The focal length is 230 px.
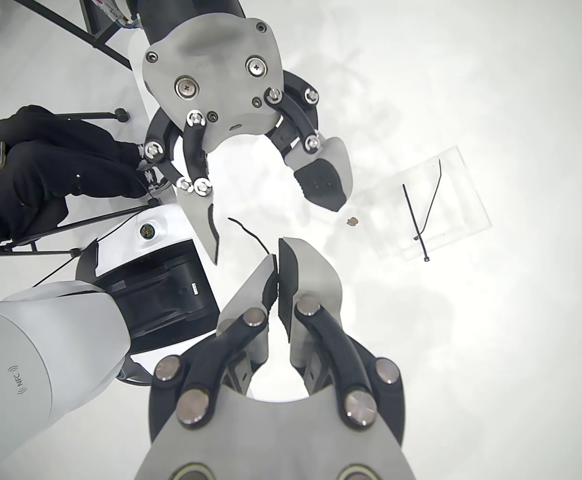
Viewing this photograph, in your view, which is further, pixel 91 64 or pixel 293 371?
pixel 91 64

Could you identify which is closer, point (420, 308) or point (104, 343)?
point (420, 308)

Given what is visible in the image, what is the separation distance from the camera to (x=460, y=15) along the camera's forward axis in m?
0.250

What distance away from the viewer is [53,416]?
0.968 feet

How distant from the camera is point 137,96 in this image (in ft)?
3.491

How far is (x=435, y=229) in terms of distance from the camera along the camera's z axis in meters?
0.281

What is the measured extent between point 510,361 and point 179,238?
0.697m

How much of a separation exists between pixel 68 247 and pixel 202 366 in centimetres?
171.7

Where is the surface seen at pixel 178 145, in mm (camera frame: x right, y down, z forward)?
(-61, -49, 120)

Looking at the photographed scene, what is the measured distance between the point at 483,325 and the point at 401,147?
0.242 metres

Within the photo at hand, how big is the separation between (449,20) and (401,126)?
13.8 centimetres

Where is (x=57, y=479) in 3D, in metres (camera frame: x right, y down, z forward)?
(-1.890, 1.937, 1.534)

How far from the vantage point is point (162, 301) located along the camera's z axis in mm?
719

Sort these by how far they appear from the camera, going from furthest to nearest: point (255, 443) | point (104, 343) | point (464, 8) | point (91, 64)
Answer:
point (91, 64) > point (104, 343) > point (464, 8) > point (255, 443)

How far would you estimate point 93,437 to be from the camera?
1447 millimetres

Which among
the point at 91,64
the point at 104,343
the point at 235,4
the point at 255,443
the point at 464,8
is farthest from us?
the point at 91,64

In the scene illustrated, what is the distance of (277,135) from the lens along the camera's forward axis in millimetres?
138

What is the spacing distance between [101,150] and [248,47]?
2.923ft

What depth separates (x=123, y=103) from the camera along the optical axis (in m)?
1.085

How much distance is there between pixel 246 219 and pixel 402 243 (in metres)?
0.214

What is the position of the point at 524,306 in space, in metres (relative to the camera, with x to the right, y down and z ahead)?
(0.281, 0.081, 0.264)

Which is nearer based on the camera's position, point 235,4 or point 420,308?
point 235,4

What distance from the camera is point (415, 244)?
0.288m
